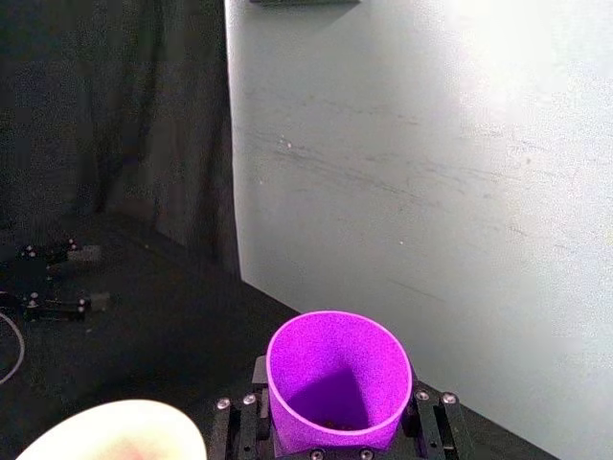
Determine whether the point at (x=337, y=379) is located at a distance greater than 39 centimetres from the camera. Write 1 for yes and 0 for no.
0
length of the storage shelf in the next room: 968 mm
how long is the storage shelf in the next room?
968 mm
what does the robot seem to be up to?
it seems to be holding or moving a purple cup with its gripper.
For this image, determine the depth of the surface at (x=398, y=371). (Unit: cm) Leave out the unit.
14.6
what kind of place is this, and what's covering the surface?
it looks like a robot workspace with a black surface, a dark curtain and a scuffed pale grey wall panel.
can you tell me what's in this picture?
a gripper at the bottom holds a bright purple cup, with a rounded whitish object to its left, another black gripper further back, and a black curtain beside a grey panel.
